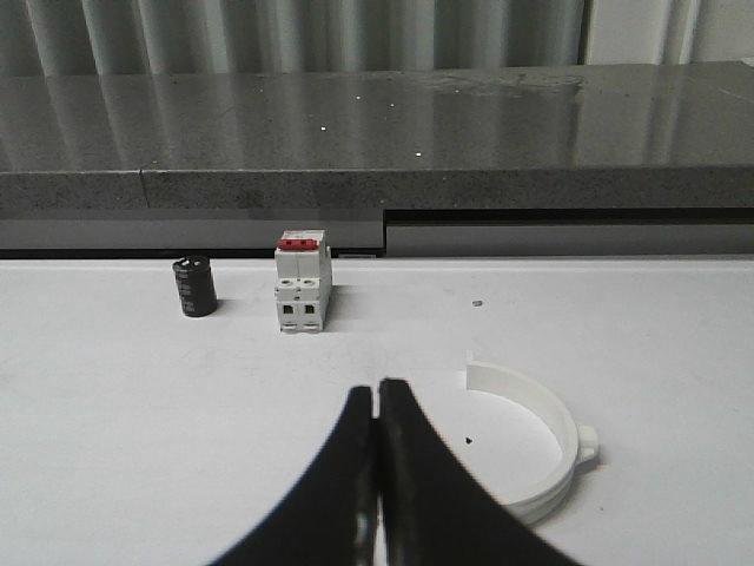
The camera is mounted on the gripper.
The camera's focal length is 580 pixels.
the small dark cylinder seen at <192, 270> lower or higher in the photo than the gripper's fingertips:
Higher.
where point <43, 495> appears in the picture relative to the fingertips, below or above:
Below.
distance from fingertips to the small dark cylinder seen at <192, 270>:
0.40 meters.
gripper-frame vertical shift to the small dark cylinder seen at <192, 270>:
Down: 0.10 meters.
